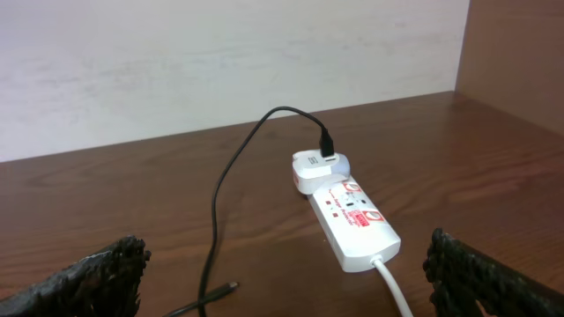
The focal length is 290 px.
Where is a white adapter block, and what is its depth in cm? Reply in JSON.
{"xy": [363, 238], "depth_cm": 28.3}
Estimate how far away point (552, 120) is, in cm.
48.6
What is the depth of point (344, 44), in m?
0.578
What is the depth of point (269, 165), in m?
0.464
